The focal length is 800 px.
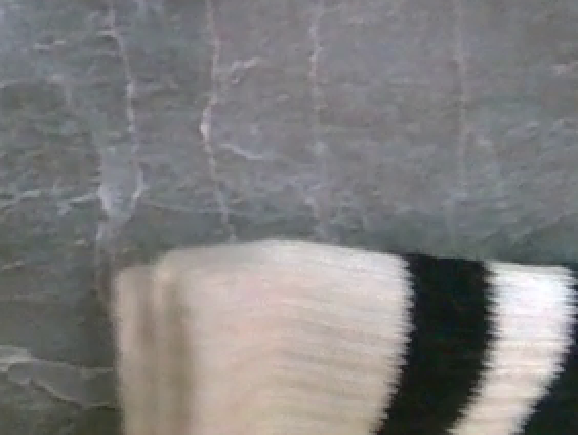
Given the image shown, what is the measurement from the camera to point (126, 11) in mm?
78

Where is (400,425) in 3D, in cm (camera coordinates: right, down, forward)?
(1.2, 2.2, 8.8)

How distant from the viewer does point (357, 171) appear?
3.52 inches

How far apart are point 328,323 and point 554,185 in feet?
0.106

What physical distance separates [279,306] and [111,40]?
3.2 centimetres

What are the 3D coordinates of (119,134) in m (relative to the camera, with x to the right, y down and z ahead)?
(-0.017, -0.009, 0.081)

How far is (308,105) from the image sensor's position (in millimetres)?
86

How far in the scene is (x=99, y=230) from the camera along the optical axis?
3.27 inches

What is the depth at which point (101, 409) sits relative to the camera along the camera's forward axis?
0.088 metres

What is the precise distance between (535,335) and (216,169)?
38 millimetres

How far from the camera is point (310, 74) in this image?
3.35 inches

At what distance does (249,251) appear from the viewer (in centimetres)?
8.5

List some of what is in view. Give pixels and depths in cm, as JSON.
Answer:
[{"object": "white sock", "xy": [271, 388], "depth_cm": 8.2}]

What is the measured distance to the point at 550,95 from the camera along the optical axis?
3.67 inches
